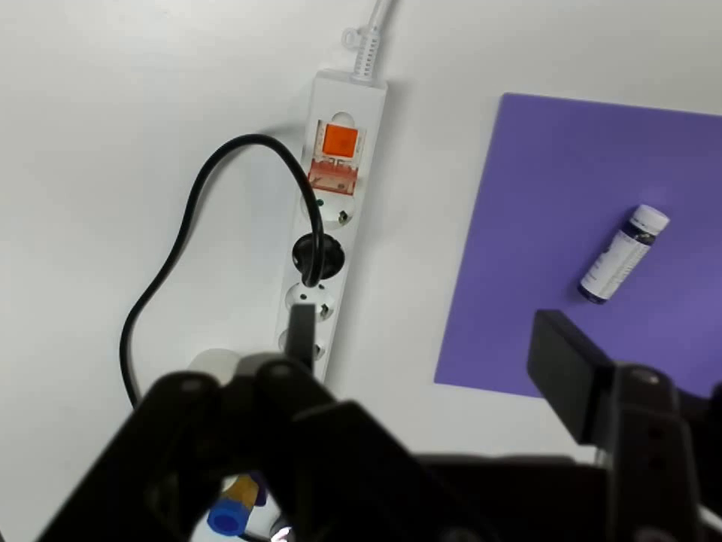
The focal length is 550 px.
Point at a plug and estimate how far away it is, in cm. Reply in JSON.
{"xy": [333, 256], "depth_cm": 42.5}
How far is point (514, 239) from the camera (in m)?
0.44
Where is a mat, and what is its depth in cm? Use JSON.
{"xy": [541, 173], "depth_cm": 41.1}
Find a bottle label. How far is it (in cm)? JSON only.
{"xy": [614, 264], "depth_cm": 41.2}
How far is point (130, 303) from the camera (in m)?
0.51
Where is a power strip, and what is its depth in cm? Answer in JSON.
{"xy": [335, 213], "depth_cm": 41.0}
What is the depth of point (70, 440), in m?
0.61
